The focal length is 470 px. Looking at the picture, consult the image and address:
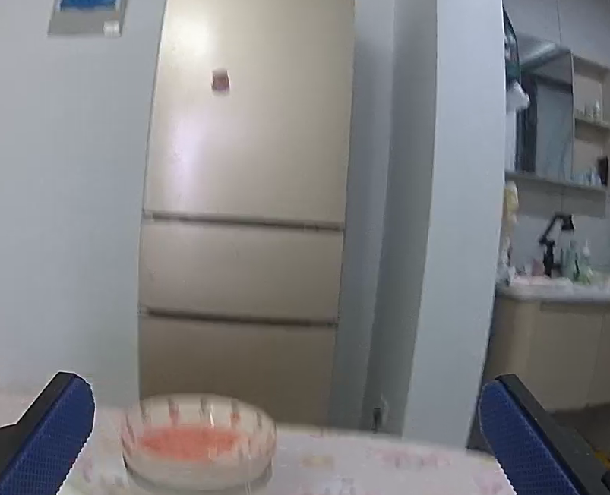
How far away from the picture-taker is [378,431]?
4.911 ft

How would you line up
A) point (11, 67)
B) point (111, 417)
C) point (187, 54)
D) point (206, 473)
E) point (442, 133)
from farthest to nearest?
1. point (11, 67)
2. point (442, 133)
3. point (187, 54)
4. point (111, 417)
5. point (206, 473)

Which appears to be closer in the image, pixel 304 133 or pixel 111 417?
pixel 111 417

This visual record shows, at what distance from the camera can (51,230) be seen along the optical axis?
1.560 meters

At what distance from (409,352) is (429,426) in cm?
24.5

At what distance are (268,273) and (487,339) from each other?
69.4 centimetres

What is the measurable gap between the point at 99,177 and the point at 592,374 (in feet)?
6.256

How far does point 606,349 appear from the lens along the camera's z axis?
1.368 metres

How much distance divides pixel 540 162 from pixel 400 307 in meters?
0.907

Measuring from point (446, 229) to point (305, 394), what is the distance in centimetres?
59.4

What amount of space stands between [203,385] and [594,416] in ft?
6.047

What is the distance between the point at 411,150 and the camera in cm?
144.7

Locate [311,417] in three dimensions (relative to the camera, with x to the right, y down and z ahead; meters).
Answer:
(0.018, 0.454, 1.188)

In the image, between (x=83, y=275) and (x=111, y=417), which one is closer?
(x=111, y=417)

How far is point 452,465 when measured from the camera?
0.458 meters

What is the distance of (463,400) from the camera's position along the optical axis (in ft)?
4.336

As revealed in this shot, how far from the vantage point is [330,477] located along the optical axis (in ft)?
1.402

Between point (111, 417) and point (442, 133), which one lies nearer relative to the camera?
point (111, 417)

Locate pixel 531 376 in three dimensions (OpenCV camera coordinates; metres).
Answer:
(0.730, 0.414, 1.338)

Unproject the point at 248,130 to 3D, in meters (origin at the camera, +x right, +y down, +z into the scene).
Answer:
(-0.138, -0.290, 1.124)

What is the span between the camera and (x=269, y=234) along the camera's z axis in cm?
114.6

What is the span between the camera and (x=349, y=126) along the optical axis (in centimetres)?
115.0

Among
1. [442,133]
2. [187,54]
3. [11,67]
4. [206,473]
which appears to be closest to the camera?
[206,473]
